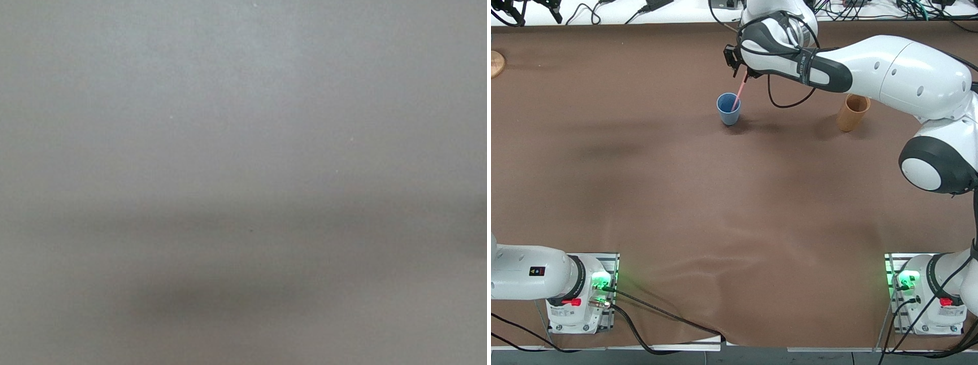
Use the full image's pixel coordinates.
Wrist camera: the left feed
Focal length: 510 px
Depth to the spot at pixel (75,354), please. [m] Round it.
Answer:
Depth: 0.60 m.
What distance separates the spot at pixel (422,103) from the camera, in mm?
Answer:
Somewhere near 575 mm.
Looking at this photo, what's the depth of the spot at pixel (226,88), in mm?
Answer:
Close to 568 mm.
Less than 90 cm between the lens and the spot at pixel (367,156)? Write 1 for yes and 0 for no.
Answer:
1
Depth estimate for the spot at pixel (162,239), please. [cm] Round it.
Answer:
I'd estimate 59 cm.
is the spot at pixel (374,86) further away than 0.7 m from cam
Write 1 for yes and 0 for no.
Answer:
0
